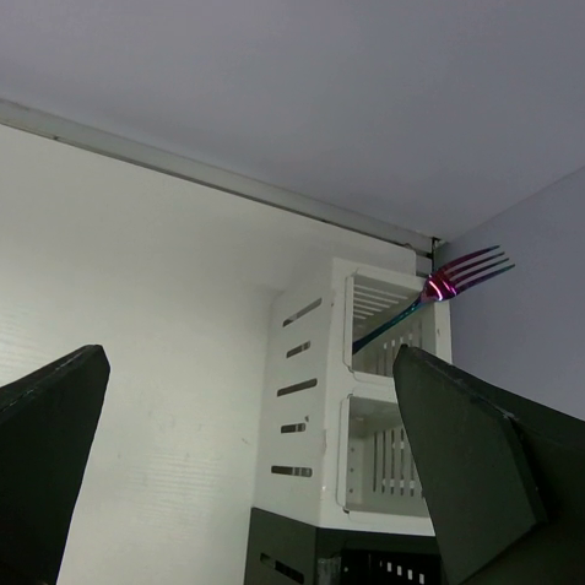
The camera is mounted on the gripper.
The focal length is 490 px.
To line up with the fork at (460, 275), should the gripper head left or head right?
Answer:
right
vertically in the picture, does the fork at (460, 275) go down or up to reach the white holder at (305, 401)?
Answer:
down
Which lateral direction should the end effector move to get clear of the white holder at (305, 401)?
Answer:
left
